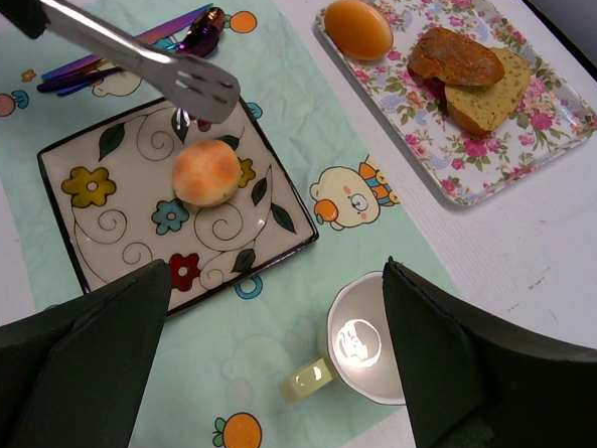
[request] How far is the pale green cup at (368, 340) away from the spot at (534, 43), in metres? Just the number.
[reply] 0.429
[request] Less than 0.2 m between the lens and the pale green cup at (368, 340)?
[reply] Nope.
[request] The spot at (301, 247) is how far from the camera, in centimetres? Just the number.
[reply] 36.9
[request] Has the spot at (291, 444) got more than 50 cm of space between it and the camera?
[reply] Nope.
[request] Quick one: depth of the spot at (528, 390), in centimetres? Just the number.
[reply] 6.3
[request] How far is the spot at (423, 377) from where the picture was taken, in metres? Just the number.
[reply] 0.108
